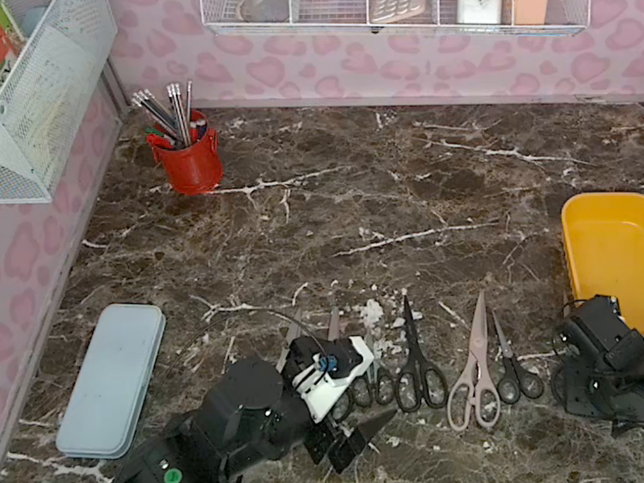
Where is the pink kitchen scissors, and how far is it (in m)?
(475, 391), 0.874 m
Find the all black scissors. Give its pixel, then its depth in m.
(421, 381), 0.892 m
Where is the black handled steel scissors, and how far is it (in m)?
(336, 342), 0.775 m
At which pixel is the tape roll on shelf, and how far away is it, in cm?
(270, 5), 97.5 cm
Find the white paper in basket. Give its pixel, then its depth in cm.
(45, 78), 86.6 cm
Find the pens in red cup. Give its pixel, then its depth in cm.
(177, 124), 106.8 cm
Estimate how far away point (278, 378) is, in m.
0.615
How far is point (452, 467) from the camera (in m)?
0.822
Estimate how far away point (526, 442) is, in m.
0.840
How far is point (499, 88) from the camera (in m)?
1.261
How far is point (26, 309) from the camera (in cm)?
98.5
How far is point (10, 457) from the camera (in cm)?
83.7
